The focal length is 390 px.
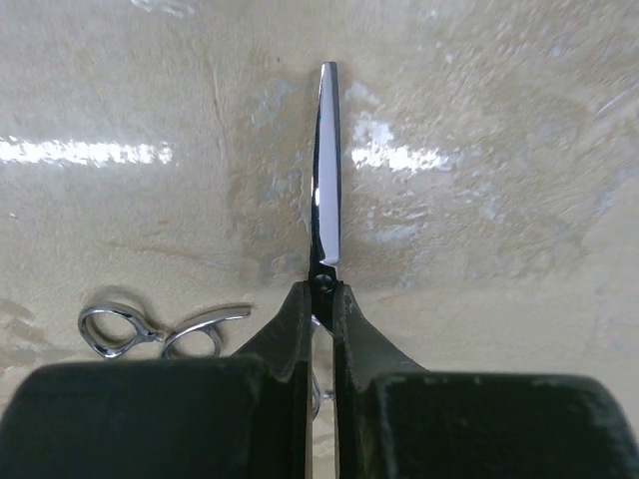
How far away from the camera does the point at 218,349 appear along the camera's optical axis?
0.168 metres

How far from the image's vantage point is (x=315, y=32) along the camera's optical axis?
0.362 feet

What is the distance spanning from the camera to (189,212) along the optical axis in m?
0.136

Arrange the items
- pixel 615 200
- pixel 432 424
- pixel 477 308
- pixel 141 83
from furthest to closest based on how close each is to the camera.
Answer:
pixel 477 308
pixel 615 200
pixel 141 83
pixel 432 424

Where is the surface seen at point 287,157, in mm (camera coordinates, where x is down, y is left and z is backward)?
(-29, 13, -129)

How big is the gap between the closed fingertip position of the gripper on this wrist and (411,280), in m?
0.038

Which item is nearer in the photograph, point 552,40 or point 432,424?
point 432,424

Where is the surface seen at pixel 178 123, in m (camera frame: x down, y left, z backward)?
(-0.038, 0.046, -0.120)

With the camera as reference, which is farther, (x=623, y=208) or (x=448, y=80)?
(x=623, y=208)

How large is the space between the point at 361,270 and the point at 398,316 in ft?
0.102

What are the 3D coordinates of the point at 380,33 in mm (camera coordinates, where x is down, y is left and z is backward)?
(-61, -15, -112)

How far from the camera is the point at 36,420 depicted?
1.21 inches

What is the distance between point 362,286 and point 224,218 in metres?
0.061

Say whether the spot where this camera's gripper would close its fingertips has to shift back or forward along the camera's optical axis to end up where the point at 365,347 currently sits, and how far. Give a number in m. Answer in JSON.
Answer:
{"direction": "back", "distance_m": 0.064}

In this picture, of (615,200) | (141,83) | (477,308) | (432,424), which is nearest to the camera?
(432,424)

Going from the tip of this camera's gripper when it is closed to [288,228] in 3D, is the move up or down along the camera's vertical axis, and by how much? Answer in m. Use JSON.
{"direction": "up", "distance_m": 0.024}

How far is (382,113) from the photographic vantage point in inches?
4.88

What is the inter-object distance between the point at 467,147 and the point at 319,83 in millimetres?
54

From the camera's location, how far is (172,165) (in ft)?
0.416

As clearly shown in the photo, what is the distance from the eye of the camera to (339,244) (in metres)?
0.138

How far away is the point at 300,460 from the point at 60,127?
11.7 centimetres

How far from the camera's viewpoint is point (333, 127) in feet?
0.394

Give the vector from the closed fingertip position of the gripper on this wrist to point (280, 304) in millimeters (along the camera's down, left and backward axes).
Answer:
(6, 18, -12)

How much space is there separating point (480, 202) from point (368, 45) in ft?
0.224

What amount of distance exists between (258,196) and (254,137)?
20mm

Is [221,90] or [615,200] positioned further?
[615,200]

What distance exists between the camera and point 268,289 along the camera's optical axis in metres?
0.157
